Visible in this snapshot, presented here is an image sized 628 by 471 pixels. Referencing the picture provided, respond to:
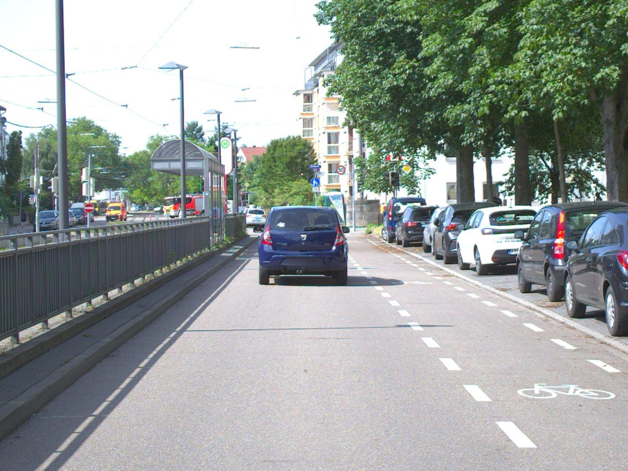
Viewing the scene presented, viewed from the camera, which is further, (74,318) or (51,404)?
(74,318)

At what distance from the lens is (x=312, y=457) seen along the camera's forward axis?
8376 millimetres

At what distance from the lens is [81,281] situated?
1502 centimetres

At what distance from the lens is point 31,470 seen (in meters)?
7.90

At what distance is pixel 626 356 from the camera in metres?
14.3

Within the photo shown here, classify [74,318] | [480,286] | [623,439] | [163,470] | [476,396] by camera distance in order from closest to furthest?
1. [163,470]
2. [623,439]
3. [476,396]
4. [74,318]
5. [480,286]

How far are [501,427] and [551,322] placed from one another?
27.5 ft

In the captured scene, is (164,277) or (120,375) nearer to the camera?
(120,375)

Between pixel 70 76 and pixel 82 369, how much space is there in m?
5.12

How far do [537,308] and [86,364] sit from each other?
32.0 feet

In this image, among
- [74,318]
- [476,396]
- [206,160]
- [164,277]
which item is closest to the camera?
[476,396]

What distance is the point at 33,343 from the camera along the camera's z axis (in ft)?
40.7

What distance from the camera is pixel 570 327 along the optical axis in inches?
687

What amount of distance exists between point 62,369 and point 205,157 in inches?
1062

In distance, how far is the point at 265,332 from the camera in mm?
16311

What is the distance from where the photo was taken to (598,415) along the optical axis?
10.4 meters

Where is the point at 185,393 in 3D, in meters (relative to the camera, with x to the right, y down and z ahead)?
(-1.04, 1.27, 11.16)

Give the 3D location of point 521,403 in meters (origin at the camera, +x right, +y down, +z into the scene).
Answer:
(1.64, 1.32, 10.85)

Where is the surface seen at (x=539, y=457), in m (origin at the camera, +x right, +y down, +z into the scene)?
(1.40, 1.36, 8.48)

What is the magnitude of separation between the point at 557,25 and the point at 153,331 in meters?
13.5

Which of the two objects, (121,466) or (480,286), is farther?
(480,286)

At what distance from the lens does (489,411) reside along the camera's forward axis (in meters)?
10.3

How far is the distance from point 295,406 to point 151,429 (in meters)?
1.48
